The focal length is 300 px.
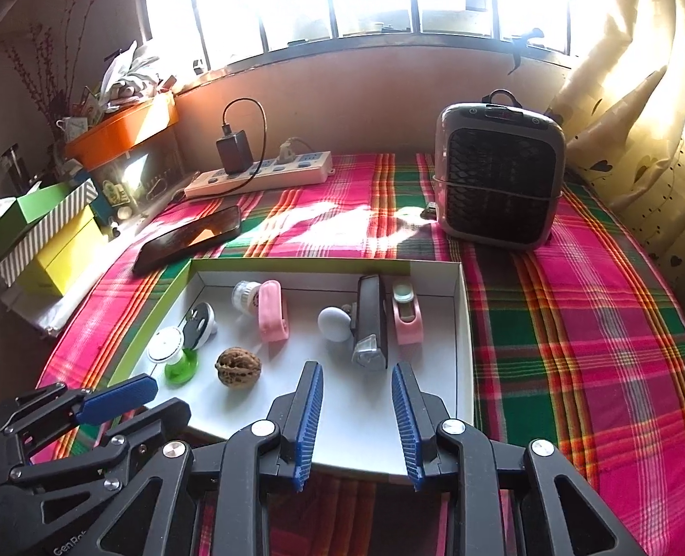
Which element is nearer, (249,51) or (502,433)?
(502,433)

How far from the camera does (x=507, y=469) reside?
0.058 m

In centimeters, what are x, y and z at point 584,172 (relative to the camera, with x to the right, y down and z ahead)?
(42.6, -19.8, 38.1)

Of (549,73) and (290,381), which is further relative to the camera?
(549,73)

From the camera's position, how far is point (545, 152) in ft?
0.607

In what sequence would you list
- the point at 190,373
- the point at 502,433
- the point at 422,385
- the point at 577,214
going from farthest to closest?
the point at 577,214 → the point at 190,373 → the point at 422,385 → the point at 502,433

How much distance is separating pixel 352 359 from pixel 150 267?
29.9 cm

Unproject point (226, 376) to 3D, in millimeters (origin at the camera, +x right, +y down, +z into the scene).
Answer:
(-77, 64, 179)

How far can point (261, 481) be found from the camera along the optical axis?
6.3cm

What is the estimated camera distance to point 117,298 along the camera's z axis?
0.304 metres

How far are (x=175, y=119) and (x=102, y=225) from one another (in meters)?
0.278

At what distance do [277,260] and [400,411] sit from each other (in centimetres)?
17.5

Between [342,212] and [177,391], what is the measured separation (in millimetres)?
259

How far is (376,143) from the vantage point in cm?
51.6

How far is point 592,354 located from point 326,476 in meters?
0.211

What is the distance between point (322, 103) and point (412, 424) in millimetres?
555

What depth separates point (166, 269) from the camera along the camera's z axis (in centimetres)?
32.7

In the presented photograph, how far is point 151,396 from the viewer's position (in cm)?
14.9

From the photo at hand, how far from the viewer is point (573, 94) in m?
0.296

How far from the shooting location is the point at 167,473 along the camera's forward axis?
5.4 centimetres

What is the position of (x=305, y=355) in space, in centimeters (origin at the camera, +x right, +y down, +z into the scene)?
(-2.7, 5.5, 20.9)

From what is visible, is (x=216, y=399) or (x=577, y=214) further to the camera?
(x=577, y=214)

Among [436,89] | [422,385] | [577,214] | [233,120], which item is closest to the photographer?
[422,385]
